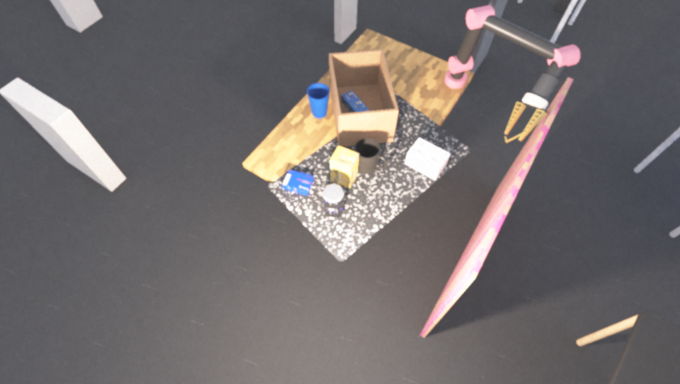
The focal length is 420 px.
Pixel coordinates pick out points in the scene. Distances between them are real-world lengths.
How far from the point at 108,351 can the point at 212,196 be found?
0.83m

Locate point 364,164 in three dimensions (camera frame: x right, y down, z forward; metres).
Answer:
(0.084, -0.093, 1.404)

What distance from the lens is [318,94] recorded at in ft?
5.12

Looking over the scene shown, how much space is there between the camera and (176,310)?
6.064 feet

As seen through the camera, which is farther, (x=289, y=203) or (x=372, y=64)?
(x=372, y=64)

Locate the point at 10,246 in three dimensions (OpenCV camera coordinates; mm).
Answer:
(-1589, 262, 2004)

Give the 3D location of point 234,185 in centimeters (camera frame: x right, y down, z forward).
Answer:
(-55.5, -3.4, 218.3)

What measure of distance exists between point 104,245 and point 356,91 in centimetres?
142.0

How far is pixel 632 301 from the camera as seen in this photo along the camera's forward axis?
1.88m

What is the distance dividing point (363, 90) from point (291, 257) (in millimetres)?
853

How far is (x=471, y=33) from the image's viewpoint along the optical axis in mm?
1440

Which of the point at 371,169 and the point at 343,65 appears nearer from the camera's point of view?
the point at 371,169

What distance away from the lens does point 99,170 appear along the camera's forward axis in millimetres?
2020

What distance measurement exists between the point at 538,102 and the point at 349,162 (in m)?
0.64

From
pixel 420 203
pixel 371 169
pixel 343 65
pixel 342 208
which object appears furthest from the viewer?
pixel 420 203

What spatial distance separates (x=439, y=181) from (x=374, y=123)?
2.941 ft

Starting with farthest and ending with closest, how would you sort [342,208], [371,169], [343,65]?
[343,65] > [371,169] > [342,208]

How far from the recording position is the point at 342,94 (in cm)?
164.3

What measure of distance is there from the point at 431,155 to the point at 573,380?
3.762ft

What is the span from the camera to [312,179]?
141.3 centimetres

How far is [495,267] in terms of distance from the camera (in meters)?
1.96

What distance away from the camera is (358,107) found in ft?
5.11
